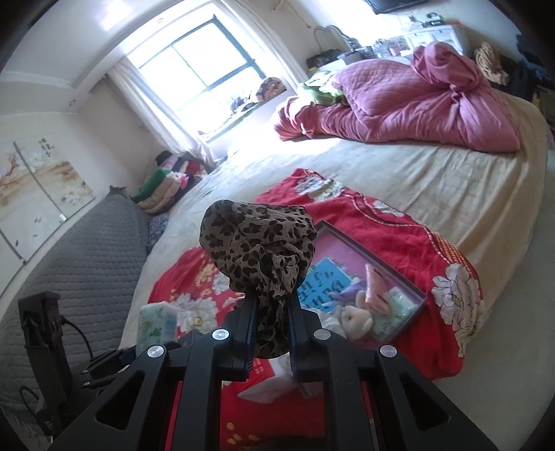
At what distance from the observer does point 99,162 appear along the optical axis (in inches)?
72.37

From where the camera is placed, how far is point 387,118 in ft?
1.83

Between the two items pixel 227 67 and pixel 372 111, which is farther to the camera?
pixel 227 67

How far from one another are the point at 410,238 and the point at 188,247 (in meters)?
0.90

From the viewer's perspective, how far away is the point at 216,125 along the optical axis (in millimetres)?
2952

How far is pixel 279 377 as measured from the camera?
9.92 inches

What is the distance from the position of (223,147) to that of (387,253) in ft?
9.34

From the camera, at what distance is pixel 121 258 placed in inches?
45.56

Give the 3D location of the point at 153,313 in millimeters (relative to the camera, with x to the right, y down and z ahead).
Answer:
(-121, 77, 181)

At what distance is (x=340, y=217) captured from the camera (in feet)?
1.63

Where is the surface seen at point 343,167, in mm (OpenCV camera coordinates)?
(232, -231, 655)

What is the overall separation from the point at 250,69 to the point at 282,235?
3.99 m

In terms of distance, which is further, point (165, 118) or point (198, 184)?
point (165, 118)

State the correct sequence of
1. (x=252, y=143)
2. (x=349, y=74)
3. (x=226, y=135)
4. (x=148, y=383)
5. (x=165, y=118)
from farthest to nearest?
(x=226, y=135) > (x=165, y=118) > (x=252, y=143) > (x=349, y=74) > (x=148, y=383)

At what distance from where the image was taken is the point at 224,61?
8.653ft

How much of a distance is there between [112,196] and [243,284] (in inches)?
85.86

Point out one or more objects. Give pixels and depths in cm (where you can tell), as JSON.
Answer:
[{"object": "grey headboard", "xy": [83, 260]}, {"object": "bunched leopard-print cloth", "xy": [258, 242], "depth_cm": 12.2}, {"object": "tissue pack", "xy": [156, 321], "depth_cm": 17.7}, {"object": "plush bunny", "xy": [354, 317], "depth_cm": 26.5}, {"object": "dark-framed pink box", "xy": [350, 253], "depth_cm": 41.0}]

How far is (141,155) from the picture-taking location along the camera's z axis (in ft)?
7.88
